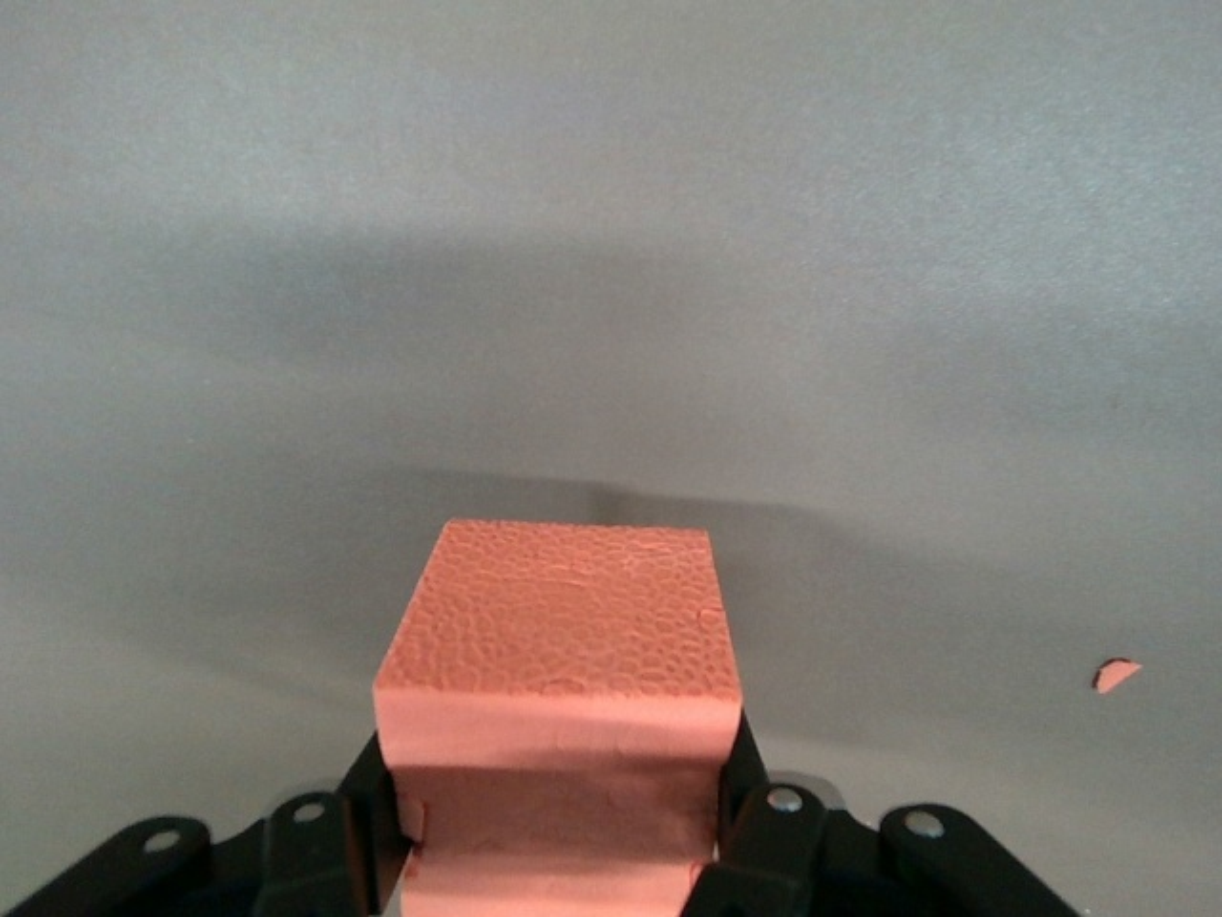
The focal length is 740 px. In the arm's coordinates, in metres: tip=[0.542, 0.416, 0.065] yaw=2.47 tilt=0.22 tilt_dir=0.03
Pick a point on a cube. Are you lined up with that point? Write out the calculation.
Cube: pixel (554, 717)
Going straight down, the gripper lands at: (567, 730)
Gap right in the picture ≈ 0.006 m
Gap up in the picture ≈ 0.026 m
Picture right, in the arm's axes = (cos(yaw), sin(yaw)) = (cos(2.47), sin(2.47)) = (-0.783, 0.622)
Picture up, in the arm's axes = (-sin(yaw), cos(yaw)) = (-0.622, -0.783)
Move = gap right × picture right + gap up × picture up = 0.006 × (-0.783, 0.622) + 0.026 × (-0.622, -0.783) = (-0.021, -0.017) m
New position = tip + move = (0.542, 0.416) + (-0.021, -0.017) = (0.521, 0.399) m
Length of the move = √((-0.021)² + (-0.017)²) = 0.027 m
Lined up (within 0.02 m)? 0.027 ≥ 0.02, so no
